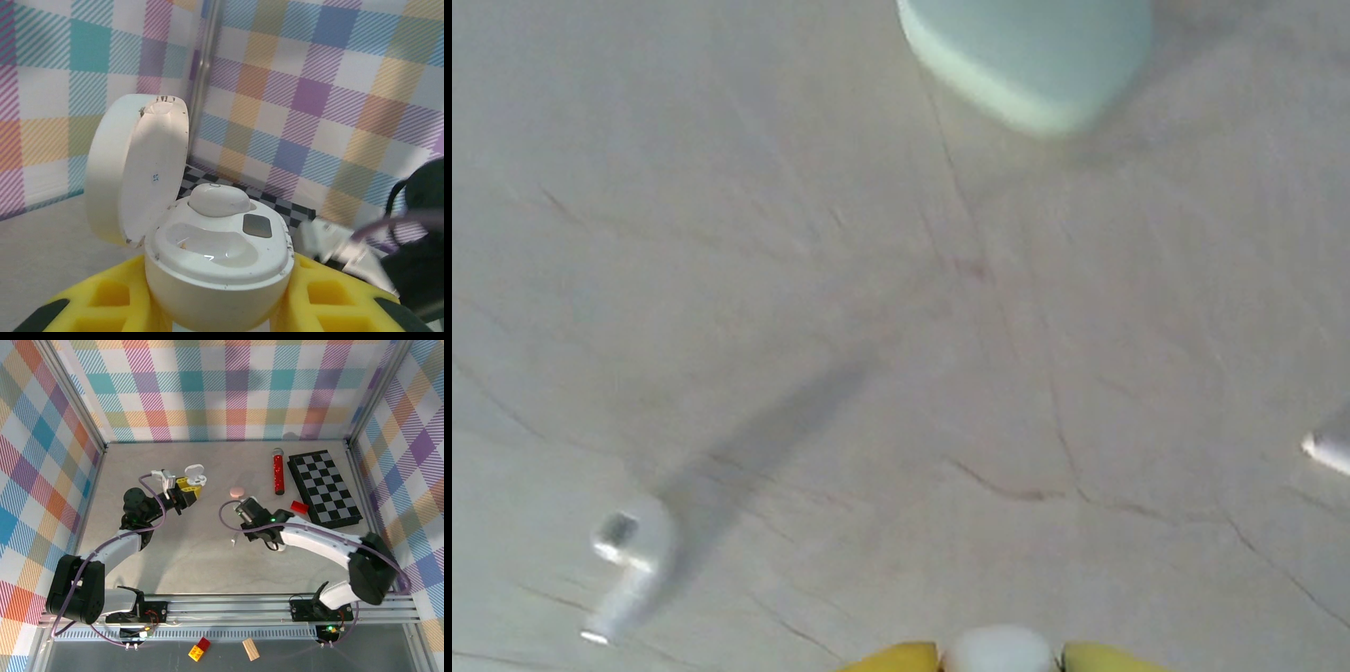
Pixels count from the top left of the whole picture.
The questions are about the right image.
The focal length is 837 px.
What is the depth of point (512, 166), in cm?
19.0
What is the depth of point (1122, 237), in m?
0.201
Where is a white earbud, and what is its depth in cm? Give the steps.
Location: (637, 539)
Edge pixels: (626, 623), (640, 495)
Size in the image = √((640 - 626)² + (623 - 495)²) = 129 px
True size ≈ 2.7 cm
Depth = focal length · true size / size in the image = 837 · 2.7 / 129 = 17.5 cm
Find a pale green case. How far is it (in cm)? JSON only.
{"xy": [1024, 9], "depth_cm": 17.8}
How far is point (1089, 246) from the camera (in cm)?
20.0
